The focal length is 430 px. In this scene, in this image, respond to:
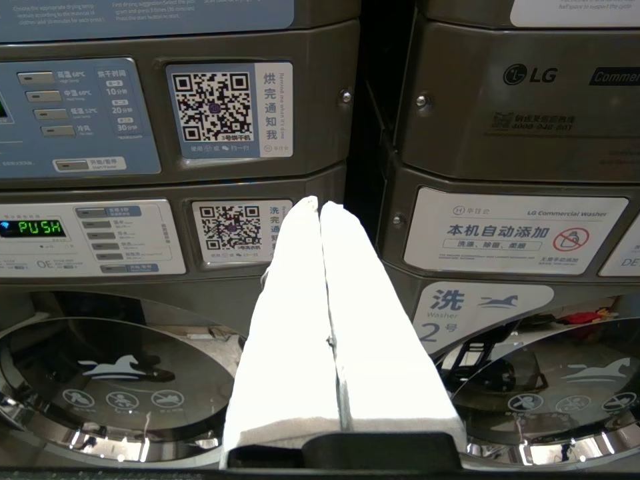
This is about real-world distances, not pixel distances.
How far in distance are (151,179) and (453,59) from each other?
28.3 centimetres

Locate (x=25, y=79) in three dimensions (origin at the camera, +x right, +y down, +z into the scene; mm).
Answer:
(-233, -128, 322)

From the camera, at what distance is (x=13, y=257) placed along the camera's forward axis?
0.451 meters

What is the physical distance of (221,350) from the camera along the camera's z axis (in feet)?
2.061

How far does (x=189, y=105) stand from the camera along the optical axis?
1.176 feet

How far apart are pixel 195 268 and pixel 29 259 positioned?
7.25 inches

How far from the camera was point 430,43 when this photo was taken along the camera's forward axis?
365 mm

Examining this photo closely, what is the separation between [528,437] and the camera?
2.744ft

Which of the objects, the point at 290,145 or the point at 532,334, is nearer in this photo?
the point at 290,145

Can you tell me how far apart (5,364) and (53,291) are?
25.1 cm

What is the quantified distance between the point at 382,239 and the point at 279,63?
0.825ft

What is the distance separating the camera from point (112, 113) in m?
0.349

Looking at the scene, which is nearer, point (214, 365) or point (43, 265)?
point (43, 265)

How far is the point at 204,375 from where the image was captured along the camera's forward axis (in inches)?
26.85

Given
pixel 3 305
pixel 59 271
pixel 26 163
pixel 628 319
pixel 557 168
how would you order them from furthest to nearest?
pixel 628 319 → pixel 3 305 → pixel 59 271 → pixel 557 168 → pixel 26 163

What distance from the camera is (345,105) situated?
0.401 m

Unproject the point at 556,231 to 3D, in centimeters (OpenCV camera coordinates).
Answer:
(24.4, -0.8, 47.5)

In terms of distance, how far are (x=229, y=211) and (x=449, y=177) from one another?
8.68 inches

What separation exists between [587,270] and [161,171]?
1.555 ft

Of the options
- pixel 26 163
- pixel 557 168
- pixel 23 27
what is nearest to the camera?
pixel 23 27

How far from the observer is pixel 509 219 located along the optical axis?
0.464 metres

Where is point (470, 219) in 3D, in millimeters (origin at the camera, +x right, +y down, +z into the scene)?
(154, -21, 467)

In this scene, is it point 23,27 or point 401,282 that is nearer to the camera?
point 23,27
